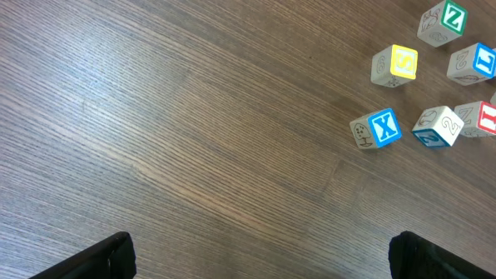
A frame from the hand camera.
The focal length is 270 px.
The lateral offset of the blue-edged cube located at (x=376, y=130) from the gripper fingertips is 10.1 centimeters to the right.
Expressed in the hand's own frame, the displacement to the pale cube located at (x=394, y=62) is 12.3 centimeters to the right, 3.5 centimeters up and 19.7 centimeters forward.
